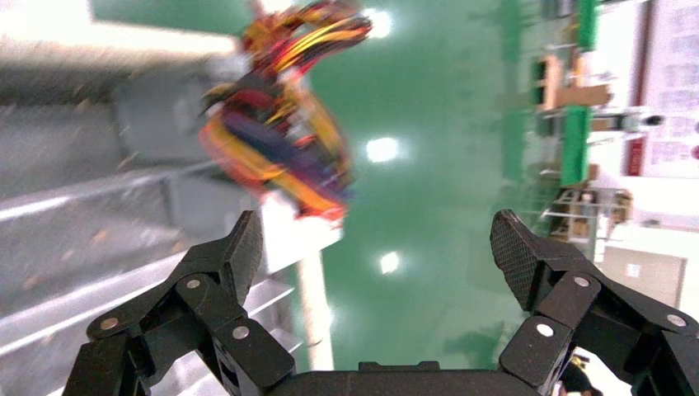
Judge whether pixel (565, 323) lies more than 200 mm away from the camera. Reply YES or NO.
NO.
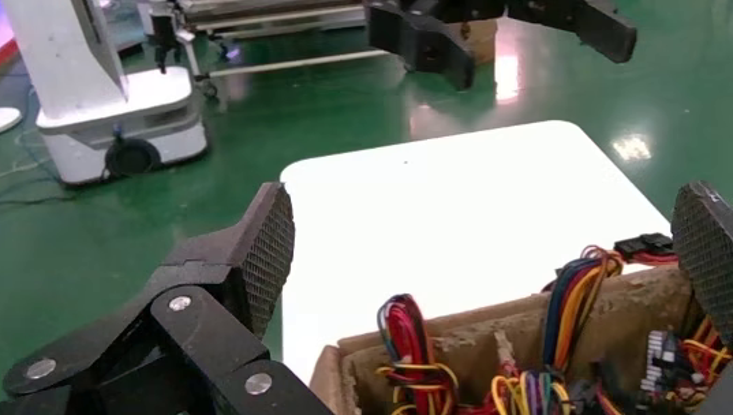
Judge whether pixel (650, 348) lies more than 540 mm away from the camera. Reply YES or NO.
NO.
